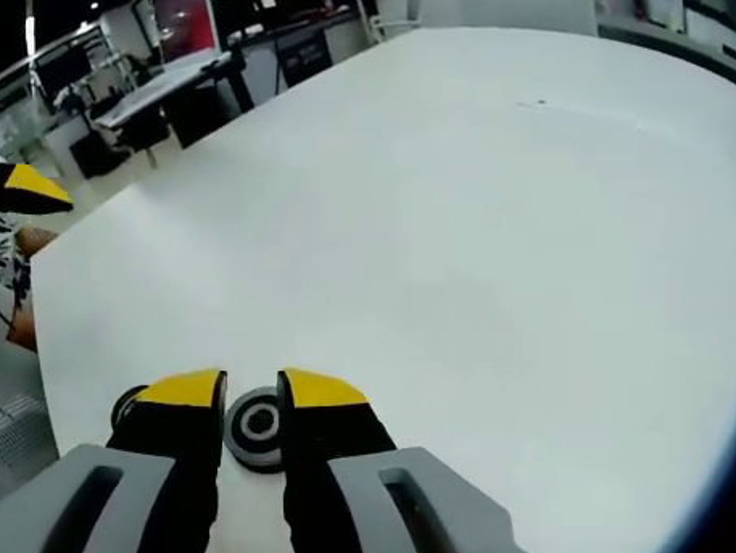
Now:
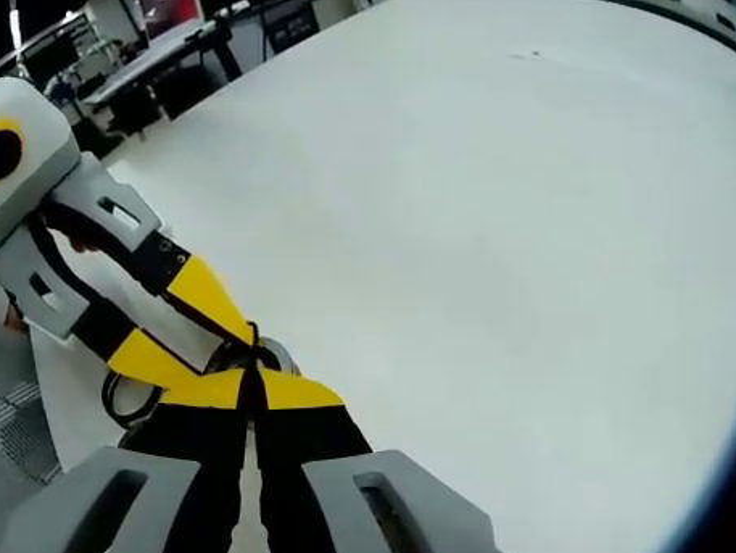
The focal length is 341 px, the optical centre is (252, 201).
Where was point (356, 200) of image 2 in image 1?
[359, 252]
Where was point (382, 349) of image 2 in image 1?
[373, 395]
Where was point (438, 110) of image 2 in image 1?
[443, 161]
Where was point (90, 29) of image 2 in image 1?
[104, 42]
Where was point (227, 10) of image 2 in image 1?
[241, 33]
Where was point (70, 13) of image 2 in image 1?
[85, 24]
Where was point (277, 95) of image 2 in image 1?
[288, 134]
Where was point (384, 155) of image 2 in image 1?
[388, 207]
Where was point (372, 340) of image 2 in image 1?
[365, 387]
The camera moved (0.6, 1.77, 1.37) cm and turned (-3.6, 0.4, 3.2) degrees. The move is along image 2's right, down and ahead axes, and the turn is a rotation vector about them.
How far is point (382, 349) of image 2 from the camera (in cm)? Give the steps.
In image 1: (373, 395)
Lens distortion: too large to triangulate
Estimated depth: about 13.7 cm
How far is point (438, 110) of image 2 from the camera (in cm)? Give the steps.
In image 1: (443, 161)
Lens distortion: too large to triangulate
Estimated depth: about 26.9 cm
